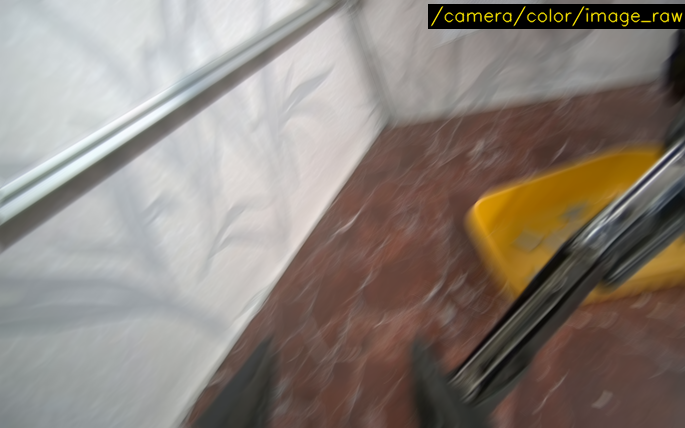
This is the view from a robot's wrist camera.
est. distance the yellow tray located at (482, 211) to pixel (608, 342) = 191 millimeters
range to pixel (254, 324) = 508 millimeters
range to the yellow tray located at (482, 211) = 380 millimeters
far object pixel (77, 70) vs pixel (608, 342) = pixel (77, 70)
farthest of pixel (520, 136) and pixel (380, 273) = pixel (520, 136)
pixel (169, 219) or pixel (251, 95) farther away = pixel (251, 95)
